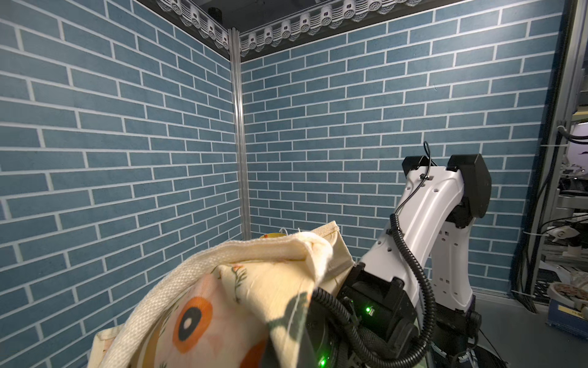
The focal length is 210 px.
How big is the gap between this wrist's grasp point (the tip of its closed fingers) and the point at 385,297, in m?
0.17

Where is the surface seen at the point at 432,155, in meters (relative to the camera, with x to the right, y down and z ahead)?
(0.483, -0.129, 0.680)

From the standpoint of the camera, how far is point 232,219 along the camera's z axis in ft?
3.16

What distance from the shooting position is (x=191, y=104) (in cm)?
73.1

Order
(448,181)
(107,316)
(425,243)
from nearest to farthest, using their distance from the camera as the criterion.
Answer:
(425,243) < (448,181) < (107,316)

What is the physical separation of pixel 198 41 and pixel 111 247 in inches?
27.31

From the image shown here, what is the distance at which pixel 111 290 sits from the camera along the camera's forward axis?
0.53m

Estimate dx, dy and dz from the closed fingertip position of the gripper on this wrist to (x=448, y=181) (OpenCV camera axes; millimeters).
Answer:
(217, -70, 182)

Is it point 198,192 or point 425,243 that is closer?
point 425,243

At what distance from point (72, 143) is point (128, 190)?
0.489 feet

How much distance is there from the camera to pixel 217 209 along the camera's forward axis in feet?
2.87

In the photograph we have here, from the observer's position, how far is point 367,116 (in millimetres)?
741

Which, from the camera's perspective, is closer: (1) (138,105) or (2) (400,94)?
(1) (138,105)

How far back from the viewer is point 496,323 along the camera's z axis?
1.822 feet

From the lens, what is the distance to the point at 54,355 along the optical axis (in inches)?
17.46

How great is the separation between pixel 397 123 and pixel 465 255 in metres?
0.47

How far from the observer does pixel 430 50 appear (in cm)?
63.8

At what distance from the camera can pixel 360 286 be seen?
23.4 cm

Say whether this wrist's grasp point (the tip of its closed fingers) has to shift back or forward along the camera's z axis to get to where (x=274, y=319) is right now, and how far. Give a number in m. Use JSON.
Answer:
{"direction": "back", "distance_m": 0.029}

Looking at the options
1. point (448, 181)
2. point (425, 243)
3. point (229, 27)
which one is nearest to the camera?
point (425, 243)

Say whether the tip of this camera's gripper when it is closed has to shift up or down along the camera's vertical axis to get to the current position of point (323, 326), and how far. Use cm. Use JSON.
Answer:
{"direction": "down", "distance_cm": 4.1}

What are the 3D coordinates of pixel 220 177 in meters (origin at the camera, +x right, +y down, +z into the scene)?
(-0.286, -0.079, 0.884)

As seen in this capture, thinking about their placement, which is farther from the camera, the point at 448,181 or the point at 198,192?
the point at 198,192

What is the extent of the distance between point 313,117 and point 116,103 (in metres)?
0.62

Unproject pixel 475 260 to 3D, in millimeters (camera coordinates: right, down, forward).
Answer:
(624, 194, 680)

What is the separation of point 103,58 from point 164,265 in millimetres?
549

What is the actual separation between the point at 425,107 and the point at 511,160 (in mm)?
280
